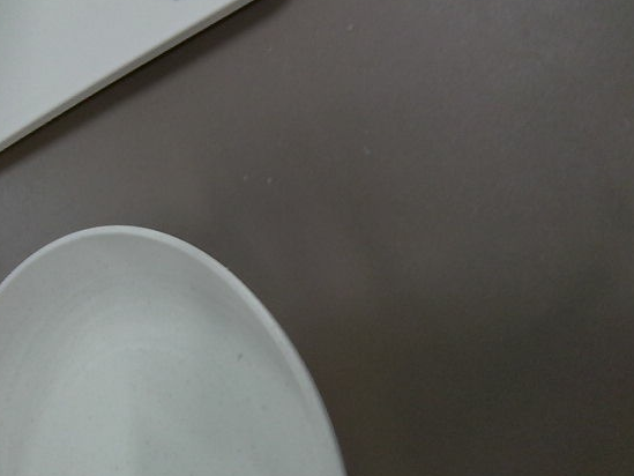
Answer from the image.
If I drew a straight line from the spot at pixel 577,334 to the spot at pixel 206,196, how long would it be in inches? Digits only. 7.4
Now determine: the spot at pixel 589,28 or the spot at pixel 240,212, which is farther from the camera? spot at pixel 240,212
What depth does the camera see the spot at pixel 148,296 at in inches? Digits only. 9.2
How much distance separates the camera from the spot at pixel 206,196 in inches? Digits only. 11.3
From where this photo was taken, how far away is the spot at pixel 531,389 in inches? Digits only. 8.2
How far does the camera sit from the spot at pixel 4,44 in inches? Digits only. 14.9
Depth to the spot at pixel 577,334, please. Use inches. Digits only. 8.1
